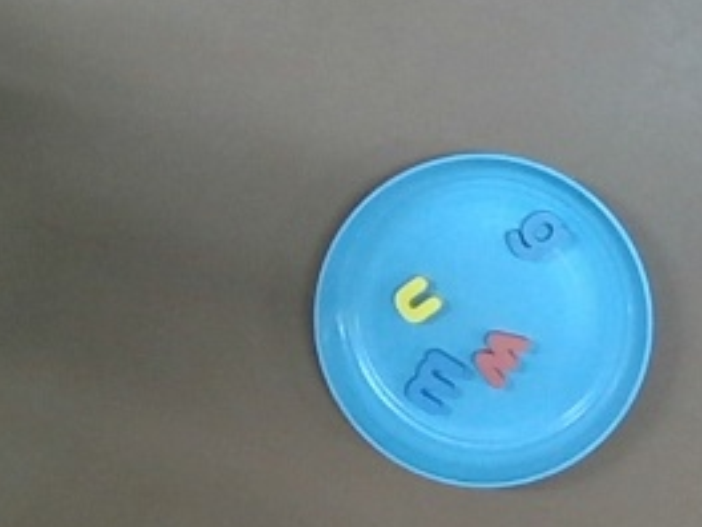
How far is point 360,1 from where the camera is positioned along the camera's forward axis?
0.612m

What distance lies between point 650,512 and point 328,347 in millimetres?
220

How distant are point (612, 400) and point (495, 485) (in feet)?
0.279

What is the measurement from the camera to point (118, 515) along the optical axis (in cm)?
69.6

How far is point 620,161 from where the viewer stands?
0.589m

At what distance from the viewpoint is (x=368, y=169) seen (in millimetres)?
625

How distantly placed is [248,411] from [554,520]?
0.659ft

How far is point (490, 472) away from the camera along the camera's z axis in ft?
2.015

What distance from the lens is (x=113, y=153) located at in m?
0.661

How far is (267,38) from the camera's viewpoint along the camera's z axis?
62.8 cm

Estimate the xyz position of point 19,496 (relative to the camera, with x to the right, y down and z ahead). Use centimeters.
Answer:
(-20.6, 14.7, 71.0)

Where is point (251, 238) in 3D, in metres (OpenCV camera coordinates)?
(-0.058, -0.016, 0.648)

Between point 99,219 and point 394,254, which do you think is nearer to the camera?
point 394,254

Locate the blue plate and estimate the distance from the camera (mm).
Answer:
(581, 299), 601 mm

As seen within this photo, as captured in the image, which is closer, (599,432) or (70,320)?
(599,432)

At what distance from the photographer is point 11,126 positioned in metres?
0.674

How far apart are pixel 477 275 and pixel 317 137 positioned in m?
0.127

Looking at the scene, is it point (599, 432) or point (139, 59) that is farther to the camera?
point (139, 59)
